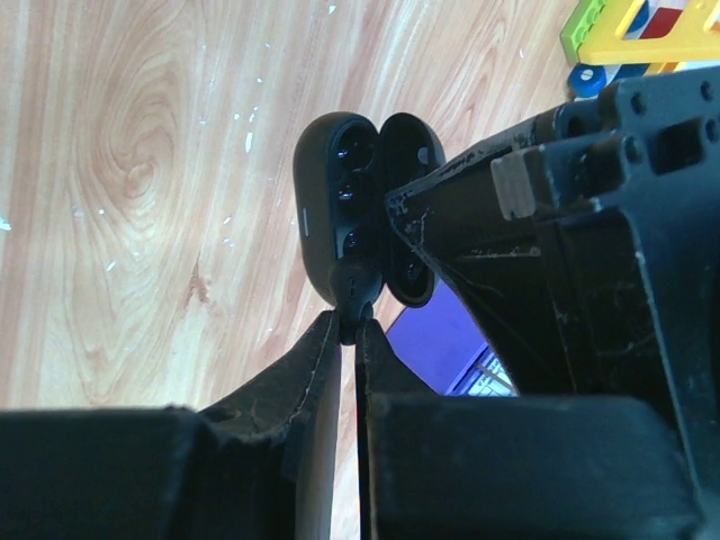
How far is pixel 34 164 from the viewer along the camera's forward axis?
165 millimetres

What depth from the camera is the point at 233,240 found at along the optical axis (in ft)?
0.779

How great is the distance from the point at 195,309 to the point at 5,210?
0.095m

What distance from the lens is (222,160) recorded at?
0.699 feet

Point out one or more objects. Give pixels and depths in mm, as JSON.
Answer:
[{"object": "tiny black rounded earbud", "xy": [353, 295], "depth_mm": 147}, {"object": "open case", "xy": [336, 208], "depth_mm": 150}]

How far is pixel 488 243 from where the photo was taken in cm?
11.7

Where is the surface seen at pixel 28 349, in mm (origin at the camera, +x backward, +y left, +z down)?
(-192, 132, 31)

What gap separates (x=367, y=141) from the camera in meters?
0.151

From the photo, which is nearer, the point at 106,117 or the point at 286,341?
the point at 106,117

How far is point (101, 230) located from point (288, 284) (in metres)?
0.110

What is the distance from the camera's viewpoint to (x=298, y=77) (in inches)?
8.65

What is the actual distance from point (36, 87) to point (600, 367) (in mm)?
179

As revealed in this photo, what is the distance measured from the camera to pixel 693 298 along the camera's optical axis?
0.213 ft

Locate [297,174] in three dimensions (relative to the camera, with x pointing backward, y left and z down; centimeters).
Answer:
(-15.5, 2.0, -3.0)

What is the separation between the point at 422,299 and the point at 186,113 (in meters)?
0.119

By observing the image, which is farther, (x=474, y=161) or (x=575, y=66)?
(x=575, y=66)

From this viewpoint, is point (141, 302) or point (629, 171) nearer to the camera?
point (629, 171)

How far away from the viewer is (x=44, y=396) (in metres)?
0.207
